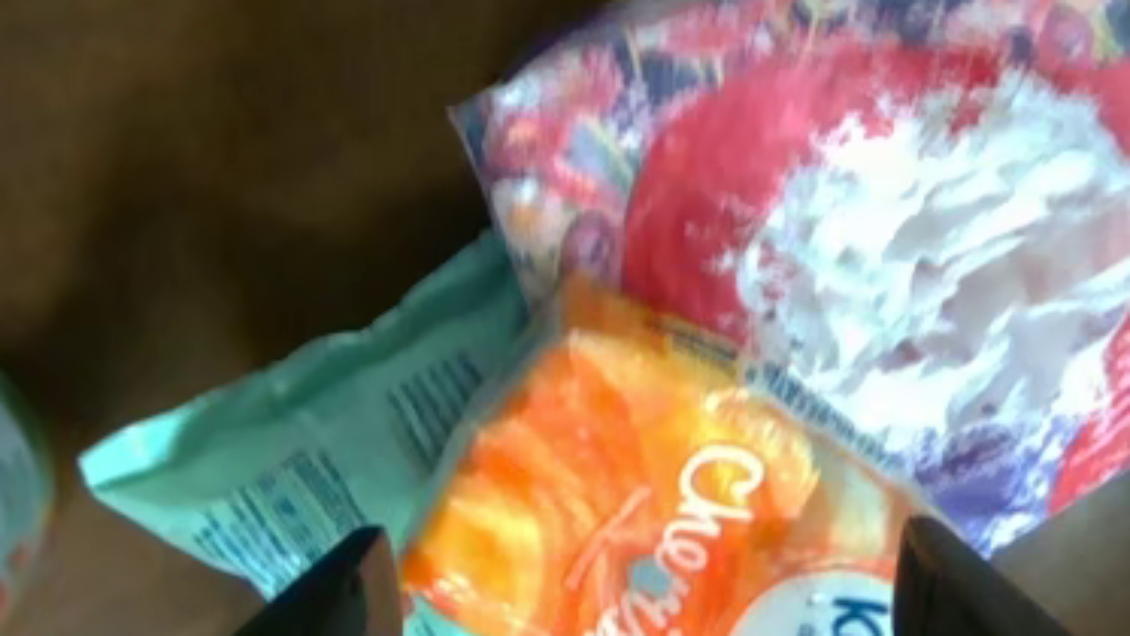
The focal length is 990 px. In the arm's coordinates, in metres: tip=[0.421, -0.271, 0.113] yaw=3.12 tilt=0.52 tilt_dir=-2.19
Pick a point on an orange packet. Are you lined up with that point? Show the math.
Orange packet: pixel (655, 546)
Spot straight below the gripper: (545, 455)
Error right in the picture ≈ 0.015 m
Error up in the picture ≈ -0.015 m
Picture right, in the arm's axes = (cos(yaw), sin(yaw)) = (cos(3.12), sin(3.12)) = (-1.000, 0.022)
Picture up, in the arm's axes = (-sin(yaw), cos(yaw)) = (-0.022, -1.000)
Move = error right · picture right + error up · picture up = 0.015 · (-1.000, 0.022) + (-0.015) · (-0.022, -1.000) = (-0.015, 0.015) m
New position = tip + move = (0.421, -0.271) + (-0.015, 0.015) = (0.406, -0.256) m
Length of the move = √((-0.015)² + 0.015²) = 0.021 m
Lined up (within 0.02 m)? 0.021 ≥ 0.02, so no
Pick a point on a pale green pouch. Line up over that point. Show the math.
Pale green pouch: pixel (292, 458)
Spot straight below the gripper: (545, 455)
Error right in the picture ≈ -0.036 m
Error up in the picture ≈ -0.008 m
Picture right, in the arm's axes = (cos(yaw), sin(yaw)) = (cos(3.12), sin(3.12)) = (-1.000, 0.022)
Picture up, in the arm's axes = (-sin(yaw), cos(yaw)) = (-0.022, -1.000)
Move = error right · picture right + error up · picture up = -0.036 · (-1.000, 0.022) + (-0.008) · (-0.022, -1.000) = (0.036, 0.007) m
New position = tip + move = (0.421, -0.271) + (0.036, 0.007) = (0.457, -0.264) m
Length of the move = √(0.036² + 0.007²) = 0.037 m
Lined up to begin with (within 0.02 m)? 0.037 ≥ 0.02, so no
